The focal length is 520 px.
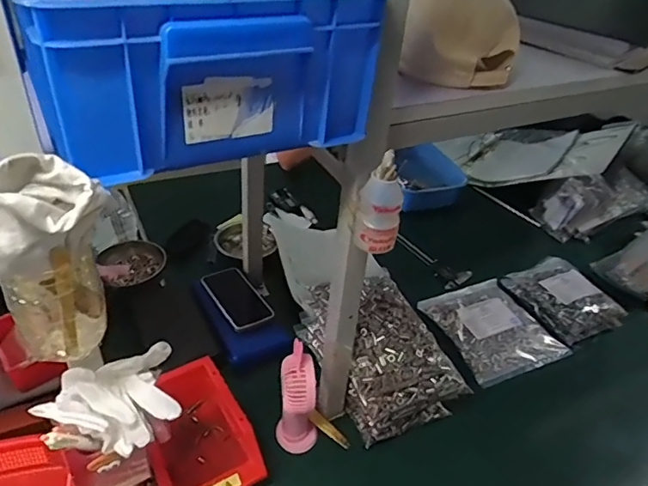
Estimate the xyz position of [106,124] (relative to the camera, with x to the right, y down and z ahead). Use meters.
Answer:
(-0.149, -0.081, 0.354)

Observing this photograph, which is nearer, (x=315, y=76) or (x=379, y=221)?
(x=315, y=76)

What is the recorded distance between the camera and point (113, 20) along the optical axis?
1.022 feet

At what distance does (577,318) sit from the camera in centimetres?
88.6

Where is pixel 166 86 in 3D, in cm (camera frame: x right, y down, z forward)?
(-10.7, -10.6, 35.0)

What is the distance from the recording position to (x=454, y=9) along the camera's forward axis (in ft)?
1.88

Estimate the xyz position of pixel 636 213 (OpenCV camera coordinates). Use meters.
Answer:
(0.685, -0.065, 1.136)

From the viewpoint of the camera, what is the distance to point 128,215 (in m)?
1.14

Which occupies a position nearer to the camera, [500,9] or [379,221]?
[379,221]

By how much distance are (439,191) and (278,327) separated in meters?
0.56

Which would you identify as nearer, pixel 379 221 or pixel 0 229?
pixel 0 229

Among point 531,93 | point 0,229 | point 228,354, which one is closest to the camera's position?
point 0,229

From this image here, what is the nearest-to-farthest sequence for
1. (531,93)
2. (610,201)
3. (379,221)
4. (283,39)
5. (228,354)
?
(283,39)
(379,221)
(531,93)
(228,354)
(610,201)

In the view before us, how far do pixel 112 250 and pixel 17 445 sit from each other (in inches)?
14.95

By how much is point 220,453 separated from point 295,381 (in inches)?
6.63

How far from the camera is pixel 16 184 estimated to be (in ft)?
1.09

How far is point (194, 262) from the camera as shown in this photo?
1.05 meters

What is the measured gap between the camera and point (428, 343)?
2.380 feet

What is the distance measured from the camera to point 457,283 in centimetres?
103.6

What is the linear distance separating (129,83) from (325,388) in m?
0.53

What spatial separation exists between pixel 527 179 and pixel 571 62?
21.31 inches

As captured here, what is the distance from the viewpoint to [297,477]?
2.272 ft

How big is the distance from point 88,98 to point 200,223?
0.76 m
